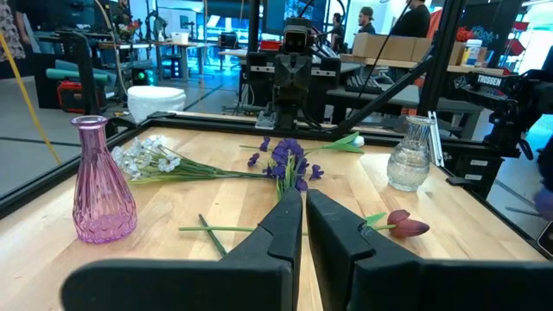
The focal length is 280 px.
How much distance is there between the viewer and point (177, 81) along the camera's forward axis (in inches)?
206.74

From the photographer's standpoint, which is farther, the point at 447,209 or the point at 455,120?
the point at 455,120

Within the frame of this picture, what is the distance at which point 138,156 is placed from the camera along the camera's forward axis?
0.493 metres

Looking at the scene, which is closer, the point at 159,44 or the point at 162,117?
the point at 162,117

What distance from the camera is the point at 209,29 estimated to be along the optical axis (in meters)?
4.889

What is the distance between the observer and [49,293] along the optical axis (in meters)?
0.265

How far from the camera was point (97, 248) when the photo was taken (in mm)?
323

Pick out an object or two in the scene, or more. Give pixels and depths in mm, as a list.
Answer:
- pink vase [100,184]: 317 mm

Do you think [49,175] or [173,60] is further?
[173,60]

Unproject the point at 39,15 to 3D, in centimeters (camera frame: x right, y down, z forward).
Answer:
(-318.4, -189.6, 368.9)

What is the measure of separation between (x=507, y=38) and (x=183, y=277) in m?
3.307

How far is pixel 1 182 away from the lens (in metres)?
2.017

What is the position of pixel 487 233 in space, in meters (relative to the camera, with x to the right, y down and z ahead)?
(0.312, 0.112, 0.414)

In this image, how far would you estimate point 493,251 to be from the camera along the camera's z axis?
14.81 inches

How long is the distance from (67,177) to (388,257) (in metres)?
0.550

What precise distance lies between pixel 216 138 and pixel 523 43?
10.982 feet

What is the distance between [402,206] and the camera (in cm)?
46.9

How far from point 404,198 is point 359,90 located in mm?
734
